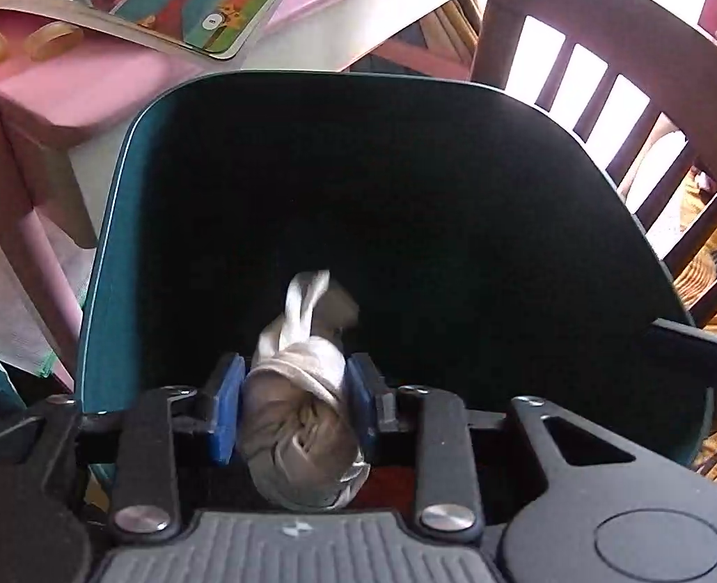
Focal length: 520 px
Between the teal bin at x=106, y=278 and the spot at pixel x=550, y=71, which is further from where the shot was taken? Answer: the spot at pixel x=550, y=71
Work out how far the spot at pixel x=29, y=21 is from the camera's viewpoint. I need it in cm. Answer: 23.6 cm
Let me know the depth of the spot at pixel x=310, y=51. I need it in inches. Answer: 14.4 in
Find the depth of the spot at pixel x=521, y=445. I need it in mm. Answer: 82 mm
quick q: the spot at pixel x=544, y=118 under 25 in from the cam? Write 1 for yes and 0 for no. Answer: 1
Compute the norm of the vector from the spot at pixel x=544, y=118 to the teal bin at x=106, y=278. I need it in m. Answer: 0.226 m
